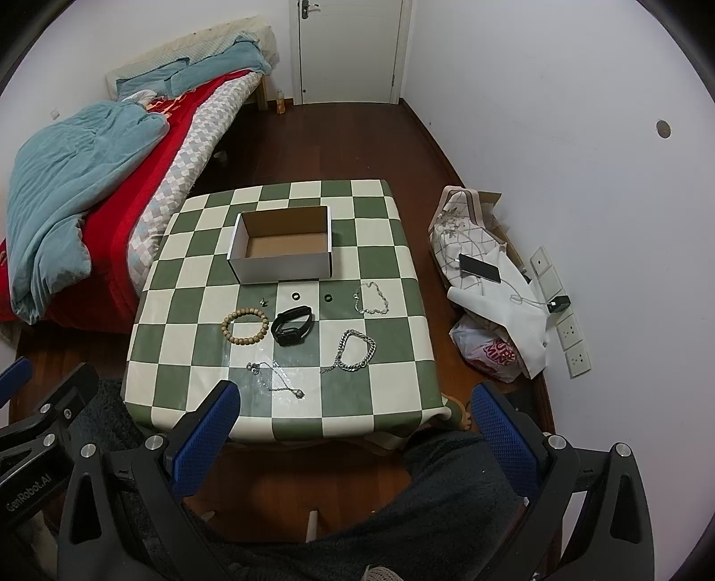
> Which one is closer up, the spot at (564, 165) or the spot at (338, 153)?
the spot at (564, 165)
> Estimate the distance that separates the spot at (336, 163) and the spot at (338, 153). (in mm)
123 millimeters
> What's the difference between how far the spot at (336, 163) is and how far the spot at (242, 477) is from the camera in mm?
767 millimeters
